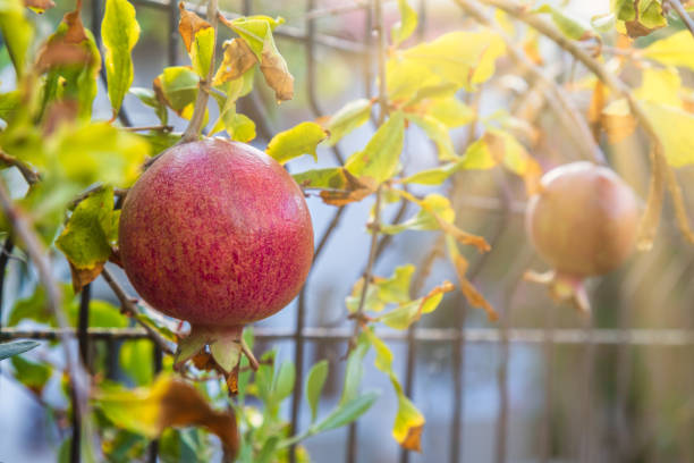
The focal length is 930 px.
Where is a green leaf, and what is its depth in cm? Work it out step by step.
Pixel: (443, 64)
Endpoints: (386, 80), (505, 45)
Apparent span = sqrt((505 - 386)^2 + (80 - 45)^2) = 124 px
True span ≈ 6.9 cm
Distance from the camera = focal length * true span / apparent span = 930 * 6.9 / 124 = 51.8 cm
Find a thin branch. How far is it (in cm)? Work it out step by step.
Pixel: (370, 262)
Endpoints: (355, 339), (381, 186)
Apparent span = sqrt((381 - 355)^2 + (339 - 186)^2) = 155 px
True span ≈ 8.7 cm
Distance from the camera = focal length * true span / apparent span = 930 * 8.7 / 155 = 52.2 cm
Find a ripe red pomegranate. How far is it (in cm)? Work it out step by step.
Pixel: (217, 236)
Endpoints: (155, 163), (276, 311)
Apparent span = sqrt((276 - 155)^2 + (311 - 163)^2) = 191 px
True span ≈ 7.8 cm
Distance from the camera = focal length * true span / apparent span = 930 * 7.8 / 191 = 38.0 cm
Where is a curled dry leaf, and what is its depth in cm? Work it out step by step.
Pixel: (168, 411)
Endpoints: (95, 395), (237, 428)
Apparent span = sqrt((237 - 95)^2 + (428 - 395)^2) = 146 px
True span ≈ 4.6 cm
Distance from the camera = focal length * true span / apparent span = 930 * 4.6 / 146 = 29.3 cm
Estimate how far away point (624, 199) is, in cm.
60.7
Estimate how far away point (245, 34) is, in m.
0.394
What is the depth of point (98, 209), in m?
0.408
